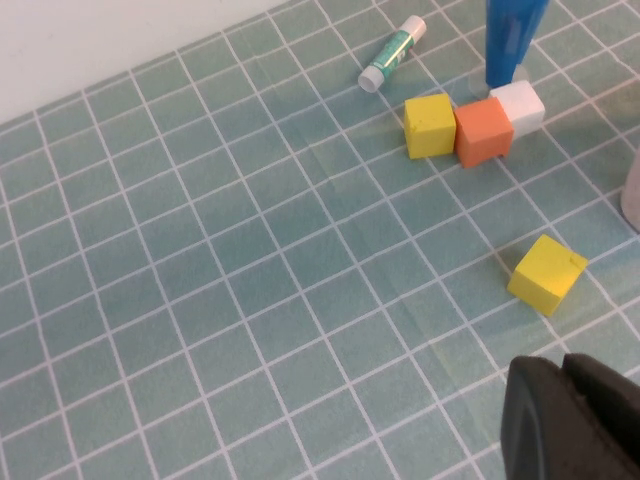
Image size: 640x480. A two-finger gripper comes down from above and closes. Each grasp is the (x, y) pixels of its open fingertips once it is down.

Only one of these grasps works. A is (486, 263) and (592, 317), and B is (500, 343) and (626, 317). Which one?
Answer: A

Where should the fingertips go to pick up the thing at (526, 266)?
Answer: [[507, 259], [579, 305]]

